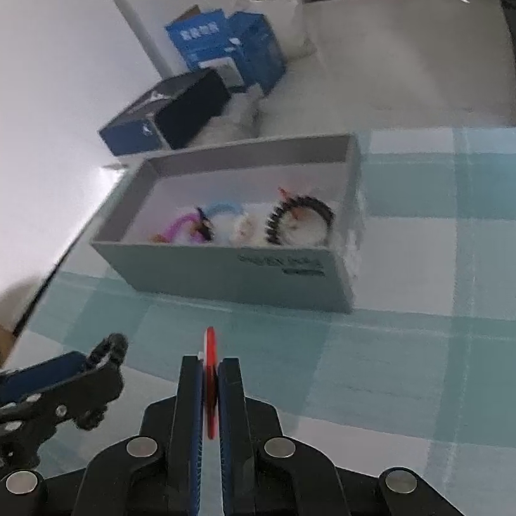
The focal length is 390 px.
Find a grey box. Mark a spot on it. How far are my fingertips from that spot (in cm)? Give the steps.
Where the fingertips would meet: at (214, 375), depth: about 12.9 cm
Grey box: at (248, 172), depth: about 29.2 cm
Ahead = object depth - fingertip depth = 29.2 - 12.9 = 16.3 cm
Right of the fingertips: about 2.7 cm
Down from the fingertips: about -10.9 cm
Straight-line distance = sqrt(ahead^2 + right^2 + down^2) = sqrt(16.3^2 + 2.7^2 + (-10.9)^2) = 19.8 cm
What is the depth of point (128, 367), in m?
0.274
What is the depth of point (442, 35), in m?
1.171
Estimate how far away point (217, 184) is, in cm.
31.5
